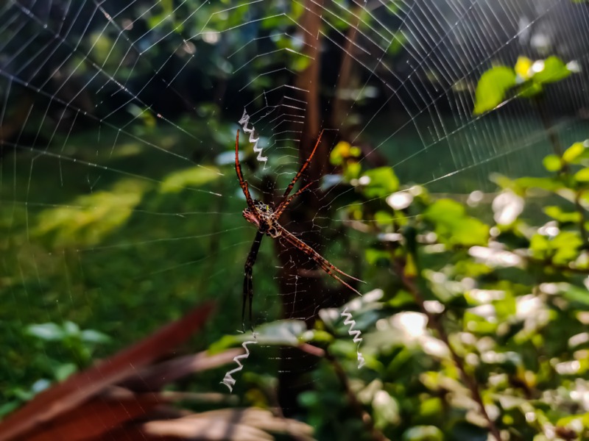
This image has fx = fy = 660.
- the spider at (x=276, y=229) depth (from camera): 18.1cm
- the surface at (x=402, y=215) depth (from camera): 14.5cm
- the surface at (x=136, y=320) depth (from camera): 27.0cm
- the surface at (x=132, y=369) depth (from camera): 17.5cm
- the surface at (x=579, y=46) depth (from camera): 20.0cm
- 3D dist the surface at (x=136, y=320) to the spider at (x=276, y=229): 11.4cm
